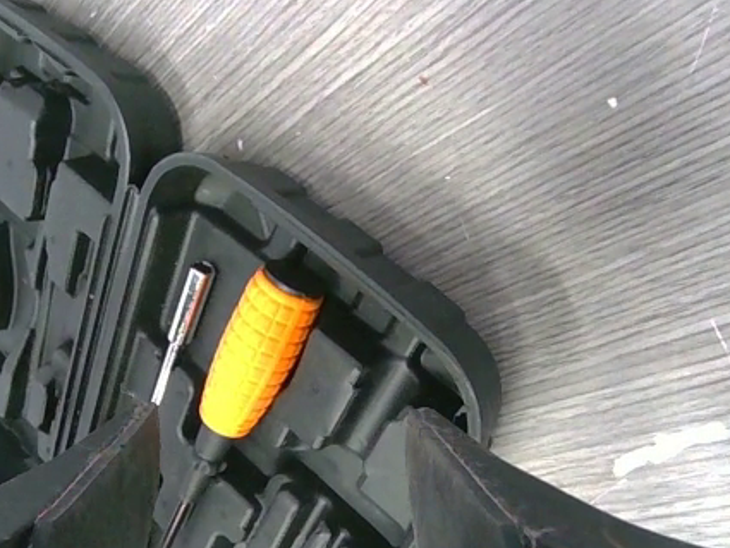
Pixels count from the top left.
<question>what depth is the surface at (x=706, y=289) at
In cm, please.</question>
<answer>It's about 17.5 cm away.</answer>
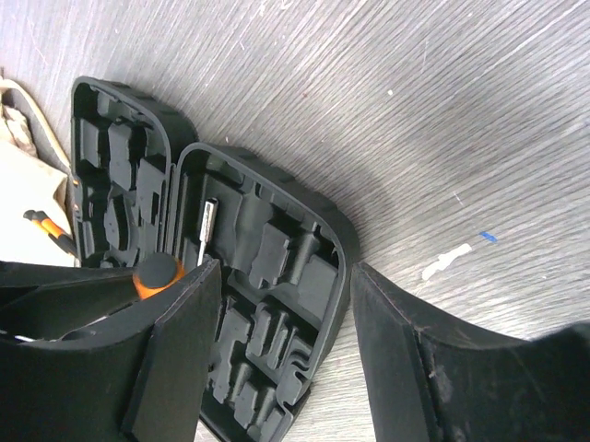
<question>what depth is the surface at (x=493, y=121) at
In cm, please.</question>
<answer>It's about 15.9 cm away.</answer>
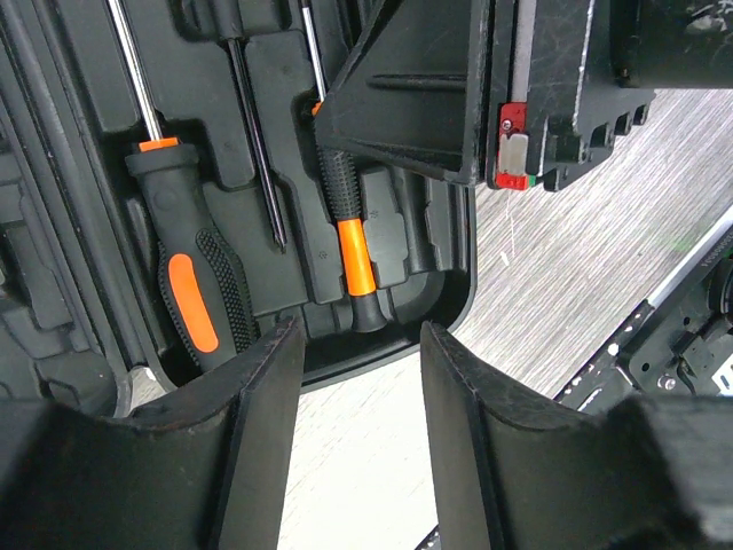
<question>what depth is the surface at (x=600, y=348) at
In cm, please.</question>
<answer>It's about 28.6 cm away.</answer>
